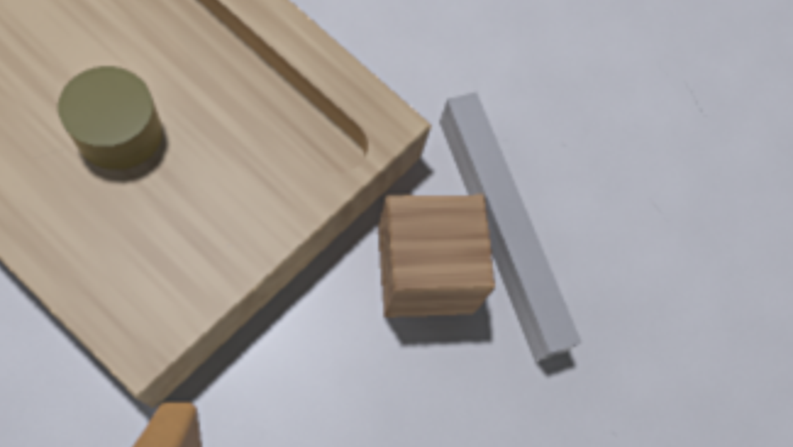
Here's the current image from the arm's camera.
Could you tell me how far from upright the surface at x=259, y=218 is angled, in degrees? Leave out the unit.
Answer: 90
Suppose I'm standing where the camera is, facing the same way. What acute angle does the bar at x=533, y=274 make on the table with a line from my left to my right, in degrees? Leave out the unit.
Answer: 71
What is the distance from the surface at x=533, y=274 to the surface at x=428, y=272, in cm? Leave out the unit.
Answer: 3
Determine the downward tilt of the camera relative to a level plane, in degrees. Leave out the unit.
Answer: 66
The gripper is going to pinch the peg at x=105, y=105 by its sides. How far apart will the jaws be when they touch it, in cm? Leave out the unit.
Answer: 2
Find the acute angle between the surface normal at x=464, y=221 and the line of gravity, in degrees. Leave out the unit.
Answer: 0
